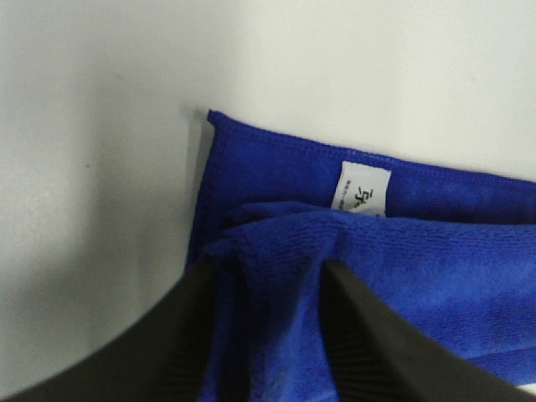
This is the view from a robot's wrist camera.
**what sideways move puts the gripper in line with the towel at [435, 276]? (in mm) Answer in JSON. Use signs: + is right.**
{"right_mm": 67}

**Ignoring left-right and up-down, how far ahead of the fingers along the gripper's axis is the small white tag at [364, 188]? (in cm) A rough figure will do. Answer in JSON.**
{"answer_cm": 6}

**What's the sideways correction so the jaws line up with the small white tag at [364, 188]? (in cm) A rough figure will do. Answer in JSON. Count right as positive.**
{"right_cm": 4}

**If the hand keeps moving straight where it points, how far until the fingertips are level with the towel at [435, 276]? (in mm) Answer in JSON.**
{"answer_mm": 36}

